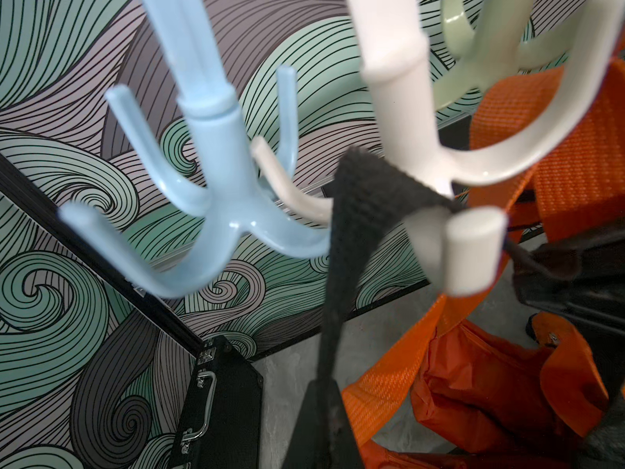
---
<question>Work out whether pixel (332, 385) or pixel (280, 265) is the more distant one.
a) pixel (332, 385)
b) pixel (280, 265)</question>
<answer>b</answer>
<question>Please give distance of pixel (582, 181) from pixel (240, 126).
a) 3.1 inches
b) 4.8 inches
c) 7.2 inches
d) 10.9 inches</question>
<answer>b</answer>
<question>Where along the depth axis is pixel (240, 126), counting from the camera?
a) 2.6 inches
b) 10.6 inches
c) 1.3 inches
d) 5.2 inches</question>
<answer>a</answer>
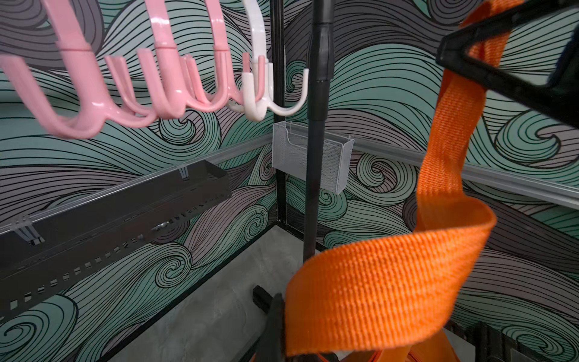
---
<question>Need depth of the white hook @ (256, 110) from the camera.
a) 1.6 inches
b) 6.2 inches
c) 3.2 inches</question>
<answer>b</answer>
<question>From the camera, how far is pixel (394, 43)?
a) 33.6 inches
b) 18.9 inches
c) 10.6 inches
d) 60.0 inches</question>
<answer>b</answer>
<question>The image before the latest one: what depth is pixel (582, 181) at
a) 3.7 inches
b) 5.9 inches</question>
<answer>a</answer>
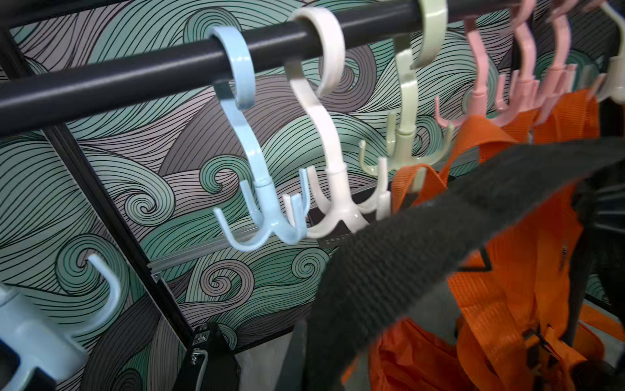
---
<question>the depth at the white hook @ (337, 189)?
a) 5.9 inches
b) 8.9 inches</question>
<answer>a</answer>
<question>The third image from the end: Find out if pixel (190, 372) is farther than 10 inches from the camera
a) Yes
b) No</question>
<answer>a</answer>
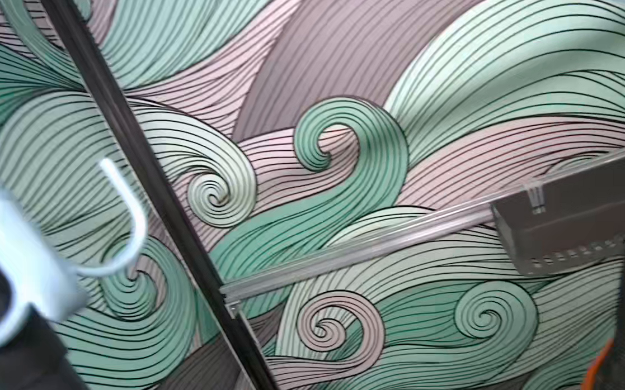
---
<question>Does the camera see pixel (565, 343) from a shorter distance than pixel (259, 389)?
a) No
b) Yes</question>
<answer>b</answer>
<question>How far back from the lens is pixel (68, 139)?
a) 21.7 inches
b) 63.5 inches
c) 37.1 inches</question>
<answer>a</answer>
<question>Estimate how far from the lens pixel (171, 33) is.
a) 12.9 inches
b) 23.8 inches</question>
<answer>b</answer>
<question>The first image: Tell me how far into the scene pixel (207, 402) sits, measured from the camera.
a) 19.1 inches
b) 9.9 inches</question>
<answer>a</answer>
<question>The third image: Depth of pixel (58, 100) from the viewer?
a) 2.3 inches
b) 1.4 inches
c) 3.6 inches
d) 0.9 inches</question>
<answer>c</answer>
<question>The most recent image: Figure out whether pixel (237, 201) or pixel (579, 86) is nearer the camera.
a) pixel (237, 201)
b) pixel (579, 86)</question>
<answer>b</answer>
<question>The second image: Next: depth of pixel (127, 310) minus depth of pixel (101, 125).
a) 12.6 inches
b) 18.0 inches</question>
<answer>b</answer>
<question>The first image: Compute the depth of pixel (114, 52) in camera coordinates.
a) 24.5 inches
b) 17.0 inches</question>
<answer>b</answer>
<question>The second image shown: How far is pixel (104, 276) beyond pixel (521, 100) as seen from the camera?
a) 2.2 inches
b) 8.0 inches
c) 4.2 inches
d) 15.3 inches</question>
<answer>d</answer>
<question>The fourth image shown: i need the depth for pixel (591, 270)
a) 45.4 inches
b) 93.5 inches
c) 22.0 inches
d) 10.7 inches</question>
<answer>c</answer>
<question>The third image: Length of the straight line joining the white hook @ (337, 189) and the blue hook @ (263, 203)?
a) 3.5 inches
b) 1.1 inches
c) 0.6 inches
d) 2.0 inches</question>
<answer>d</answer>
